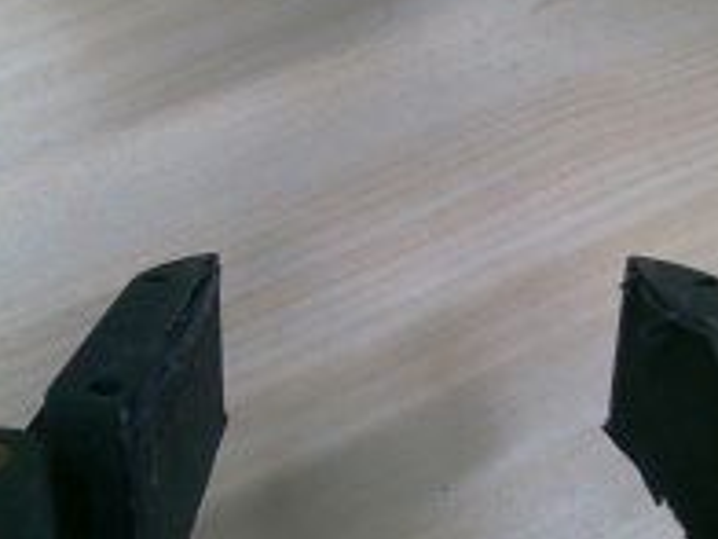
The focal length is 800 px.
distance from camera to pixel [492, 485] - 124 mm.
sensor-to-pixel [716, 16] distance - 156 mm.
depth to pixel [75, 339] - 120 mm.
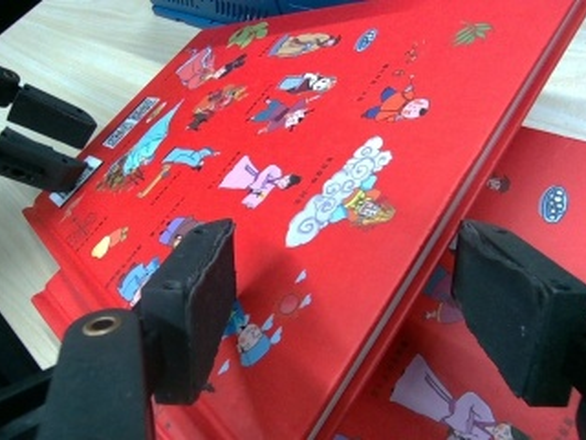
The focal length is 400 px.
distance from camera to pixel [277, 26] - 220 mm.
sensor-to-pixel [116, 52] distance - 342 mm.
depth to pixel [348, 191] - 116 mm.
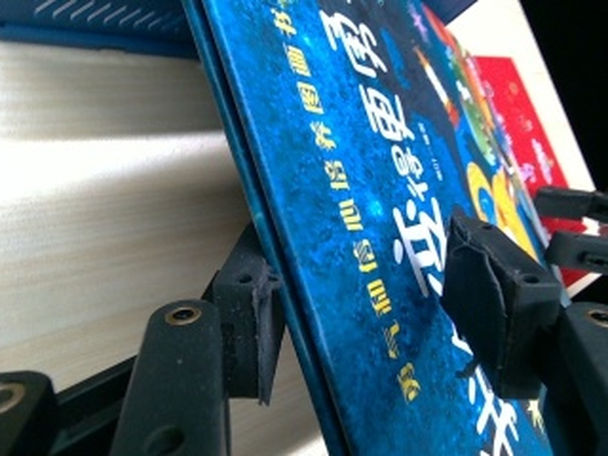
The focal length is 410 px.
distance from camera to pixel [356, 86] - 144 mm.
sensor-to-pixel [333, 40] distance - 145 mm.
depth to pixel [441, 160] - 187 mm.
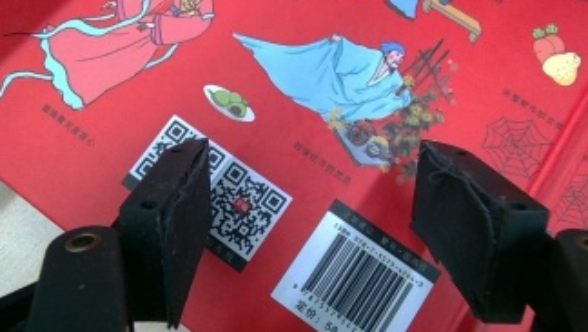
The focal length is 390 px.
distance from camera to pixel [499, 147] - 114 mm.
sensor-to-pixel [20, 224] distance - 136 mm.
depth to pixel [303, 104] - 113 mm.
